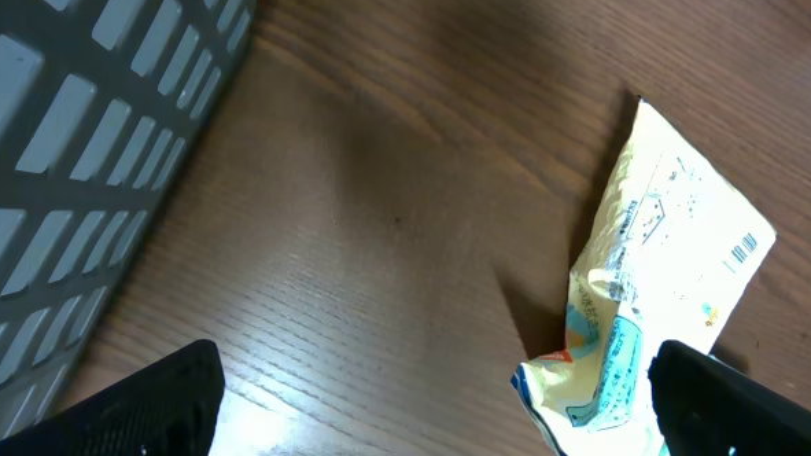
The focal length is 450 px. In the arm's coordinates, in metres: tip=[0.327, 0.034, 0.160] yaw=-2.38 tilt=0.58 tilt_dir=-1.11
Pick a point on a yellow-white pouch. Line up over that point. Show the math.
Yellow-white pouch: at (681, 242)
Where the gripper would land: (374, 292)
Gap right in the image ≈ 0.166 m
Gap up in the image ≈ 0.031 m
Image right, in the arm's axes = (cos(yaw), sin(yaw)) = (cos(-2.38), sin(-2.38)) = (-0.724, -0.690)
Image up, in the arm's axes = (-sin(yaw), cos(yaw)) = (0.690, -0.724)
Move = gap right · image right + gap up · image up = 0.166 · (-0.724, -0.690) + 0.031 · (0.690, -0.724) = (-0.099, -0.137) m
New position = tip + move = (0.327, 0.034) + (-0.099, -0.137) = (0.228, -0.103) m
Distance to move = √((-0.099)² + (-0.137)²) = 0.169 m
Lined up to begin with (within 0.02 m)? 0.169 ≥ 0.02, so no
